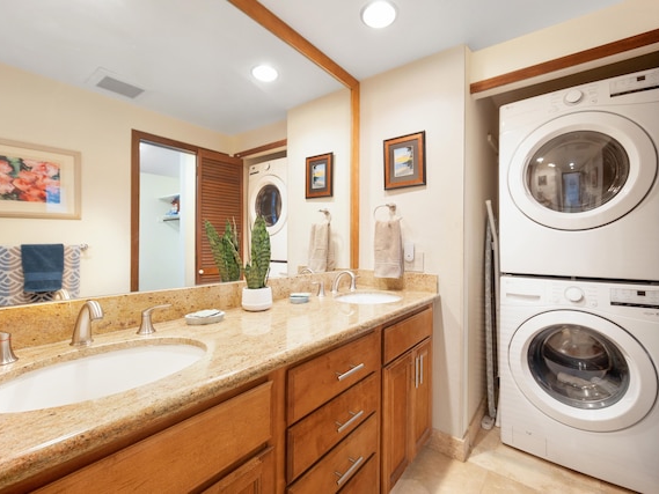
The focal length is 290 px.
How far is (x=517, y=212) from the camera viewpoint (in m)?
1.55

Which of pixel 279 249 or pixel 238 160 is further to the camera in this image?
pixel 279 249

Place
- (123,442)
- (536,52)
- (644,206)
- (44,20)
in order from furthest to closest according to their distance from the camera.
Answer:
(536,52), (644,206), (44,20), (123,442)

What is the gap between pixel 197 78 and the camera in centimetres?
121

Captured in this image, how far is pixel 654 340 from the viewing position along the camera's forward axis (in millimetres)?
1239

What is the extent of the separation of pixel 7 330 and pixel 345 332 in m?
0.89

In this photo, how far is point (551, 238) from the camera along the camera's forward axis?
4.81ft

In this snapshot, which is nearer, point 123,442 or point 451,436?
point 123,442

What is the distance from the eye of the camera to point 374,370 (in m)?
1.14

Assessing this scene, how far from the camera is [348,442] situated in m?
0.99

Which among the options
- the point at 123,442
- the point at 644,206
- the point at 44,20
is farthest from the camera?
the point at 644,206

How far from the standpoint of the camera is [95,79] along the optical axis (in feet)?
3.03

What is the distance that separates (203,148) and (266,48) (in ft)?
2.28

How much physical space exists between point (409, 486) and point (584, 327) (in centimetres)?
116

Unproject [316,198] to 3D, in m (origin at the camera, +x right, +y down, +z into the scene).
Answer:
(-0.07, -0.30, 1.82)

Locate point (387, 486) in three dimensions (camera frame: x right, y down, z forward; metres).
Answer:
(0.24, 0.98, 1.20)

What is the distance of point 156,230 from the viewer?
1069 millimetres

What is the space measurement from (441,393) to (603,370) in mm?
801

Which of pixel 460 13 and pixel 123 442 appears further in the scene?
pixel 460 13

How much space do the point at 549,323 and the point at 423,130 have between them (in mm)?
1268

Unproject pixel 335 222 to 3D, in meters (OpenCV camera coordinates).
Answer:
(0.04, -0.16, 1.92)

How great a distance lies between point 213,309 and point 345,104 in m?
1.56

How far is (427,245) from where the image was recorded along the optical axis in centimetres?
175
